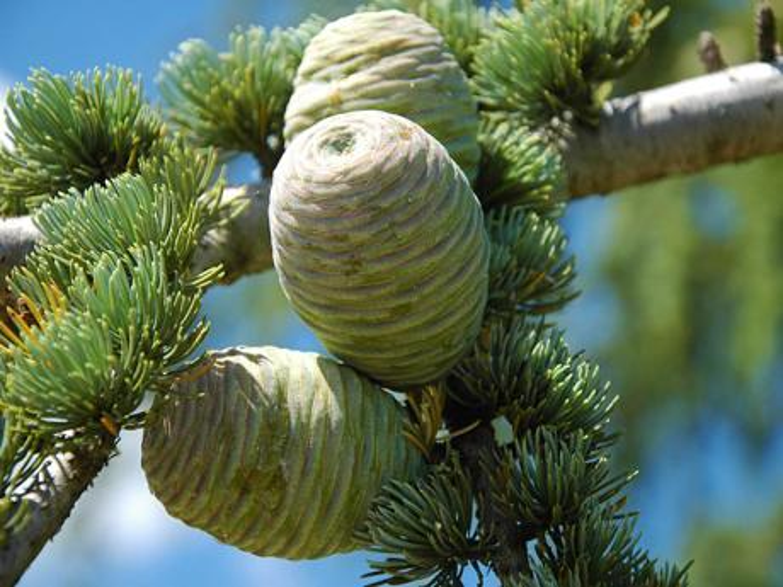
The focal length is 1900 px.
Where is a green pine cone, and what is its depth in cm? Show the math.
Pixel: (278, 453)
Endpoints: (142, 453), (417, 453)
Apparent size = 417 - 142 = 275 px
True size: about 7.3 cm
Depth = focal length * true size / apparent size = 1900 * 7.3 / 275 = 50.4 cm
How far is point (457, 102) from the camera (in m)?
0.58
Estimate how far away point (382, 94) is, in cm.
57.1
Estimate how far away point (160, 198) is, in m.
0.52
